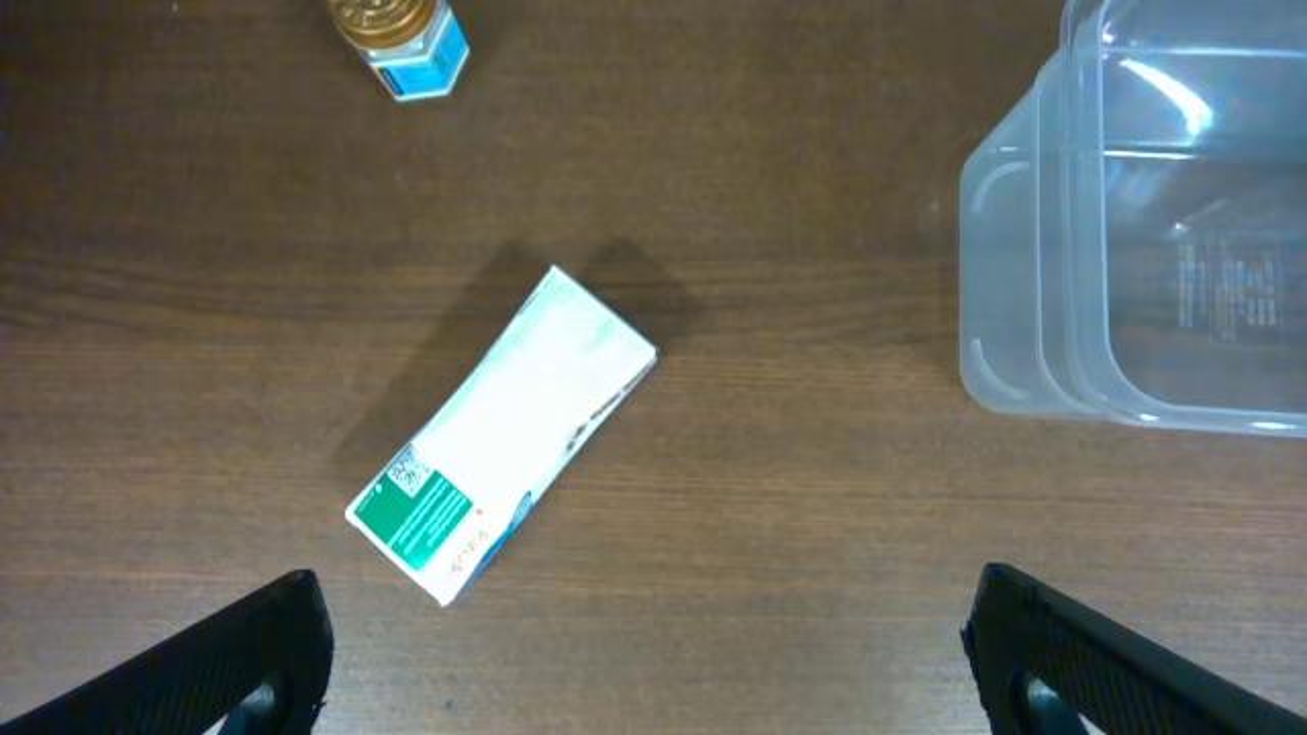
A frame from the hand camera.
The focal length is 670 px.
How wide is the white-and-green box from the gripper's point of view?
Approx. 46mm
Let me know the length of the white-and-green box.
Approx. 117mm
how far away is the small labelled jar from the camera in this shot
Approx. 248mm
